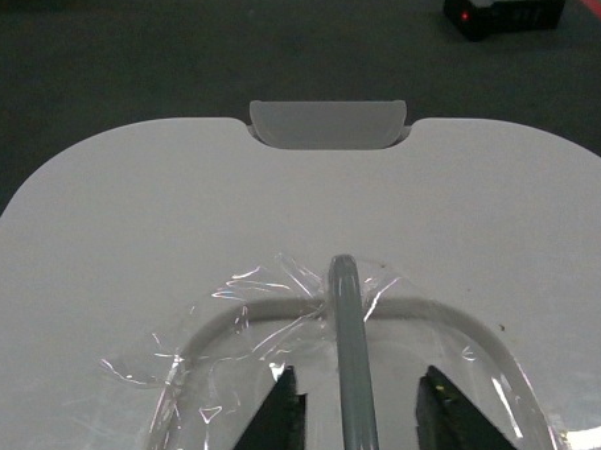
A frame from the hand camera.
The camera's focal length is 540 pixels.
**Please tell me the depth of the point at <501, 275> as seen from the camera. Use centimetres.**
16.2 centimetres

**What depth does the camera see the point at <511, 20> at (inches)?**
28.3 inches

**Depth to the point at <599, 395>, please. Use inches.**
5.1 inches

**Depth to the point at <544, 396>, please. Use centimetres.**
12.9 centimetres

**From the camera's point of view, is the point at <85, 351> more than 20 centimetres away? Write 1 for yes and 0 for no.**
0

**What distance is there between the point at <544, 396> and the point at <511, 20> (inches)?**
27.7 inches

